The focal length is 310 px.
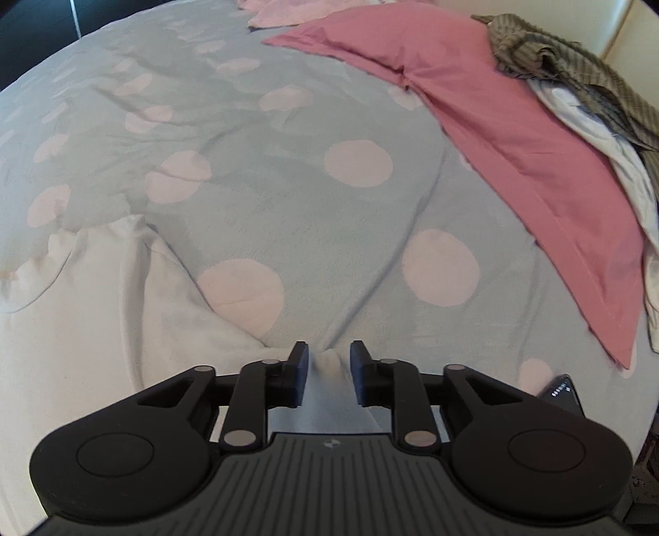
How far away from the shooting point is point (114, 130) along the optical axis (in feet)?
1.00

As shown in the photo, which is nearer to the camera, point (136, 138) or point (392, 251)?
point (392, 251)

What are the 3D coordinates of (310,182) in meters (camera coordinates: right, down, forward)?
(-0.018, -0.087, 0.278)

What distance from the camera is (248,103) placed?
0.34 meters

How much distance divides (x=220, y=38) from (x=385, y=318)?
2.118 ft

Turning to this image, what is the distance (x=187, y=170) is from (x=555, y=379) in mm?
398

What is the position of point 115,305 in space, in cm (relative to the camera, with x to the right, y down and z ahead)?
(-17.2, 2.3, 20.2)

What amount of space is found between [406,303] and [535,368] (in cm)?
13.2

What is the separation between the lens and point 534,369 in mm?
212

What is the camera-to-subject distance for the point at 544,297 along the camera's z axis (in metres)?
0.25

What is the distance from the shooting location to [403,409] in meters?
0.07

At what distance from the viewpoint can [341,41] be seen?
0.42 m

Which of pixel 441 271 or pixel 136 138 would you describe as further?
pixel 136 138

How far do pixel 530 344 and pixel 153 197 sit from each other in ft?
1.22

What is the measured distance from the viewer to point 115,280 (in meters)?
0.21

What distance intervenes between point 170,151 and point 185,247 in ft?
0.45

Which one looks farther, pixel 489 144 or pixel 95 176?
pixel 489 144

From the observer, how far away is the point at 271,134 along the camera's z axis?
1.018ft

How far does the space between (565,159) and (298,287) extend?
0.34 metres

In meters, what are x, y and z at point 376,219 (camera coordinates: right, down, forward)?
(0.040, -0.050, 0.264)

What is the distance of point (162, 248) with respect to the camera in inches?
8.75

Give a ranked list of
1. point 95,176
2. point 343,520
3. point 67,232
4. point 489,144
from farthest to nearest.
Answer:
1. point 489,144
2. point 95,176
3. point 67,232
4. point 343,520

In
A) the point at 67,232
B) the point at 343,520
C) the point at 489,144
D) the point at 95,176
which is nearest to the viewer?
the point at 343,520
